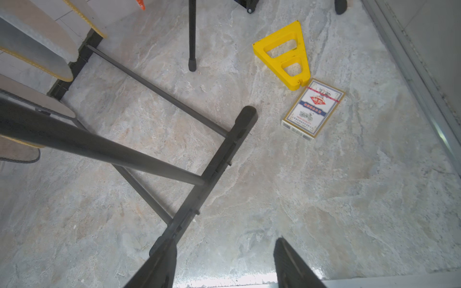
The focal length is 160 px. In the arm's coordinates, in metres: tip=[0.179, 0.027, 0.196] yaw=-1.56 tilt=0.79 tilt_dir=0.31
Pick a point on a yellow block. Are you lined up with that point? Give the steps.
Yellow block: pixel (290, 32)
Going straight down, the gripper lands at: (256, 217)
Error right in the picture: about 0.084 m
Error up in the picture: about 0.325 m
Picture right, in the arm's axes = (cos(yaw), sin(yaw)) = (cos(-1.56), sin(-1.56)) = (0.011, -1.000)
Picture up, in the arm's axes = (-sin(yaw), cos(yaw)) = (1.000, 0.011)
Move = error right * picture right + error up * picture up = 0.084 * (0.011, -1.000) + 0.325 * (1.000, 0.011) = (0.326, -0.080) m
New position = tip + move = (0.179, 0.027) + (0.326, -0.080) = (0.505, -0.053) m
Distance to move = sqrt(0.326^2 + (-0.080)^2) = 0.336 m
Lined up (within 0.02 m)? 0.336 >= 0.02, so no
